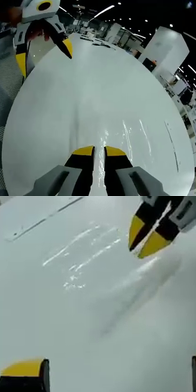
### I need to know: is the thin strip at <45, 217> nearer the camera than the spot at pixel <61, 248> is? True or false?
False

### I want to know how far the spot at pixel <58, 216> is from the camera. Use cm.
53.5

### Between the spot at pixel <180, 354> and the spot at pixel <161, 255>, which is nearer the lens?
spot at pixel <180, 354>

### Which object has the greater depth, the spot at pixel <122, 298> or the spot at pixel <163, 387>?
spot at pixel <122, 298>

